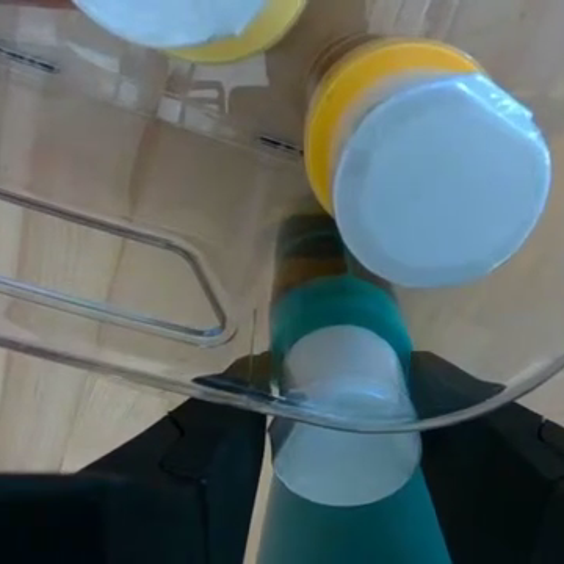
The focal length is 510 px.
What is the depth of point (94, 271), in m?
0.183
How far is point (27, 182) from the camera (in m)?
0.168
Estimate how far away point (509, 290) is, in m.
0.182
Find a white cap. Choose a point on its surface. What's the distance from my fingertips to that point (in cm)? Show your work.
Where the fingertips would meet: at (336, 375), depth: about 11.0 cm
White cap: at (444, 163), depth: about 6.1 cm
Ahead = object depth - fingertip depth = 6.1 - 11.0 = -4.9 cm
Right of the fingertips: about 0.8 cm
Down from the fingertips: about -3.4 cm
Straight-line distance = sqrt(ahead^2 + right^2 + down^2) = sqrt((-4.9)^2 + 0.8^2 + (-3.4)^2) = 6.0 cm
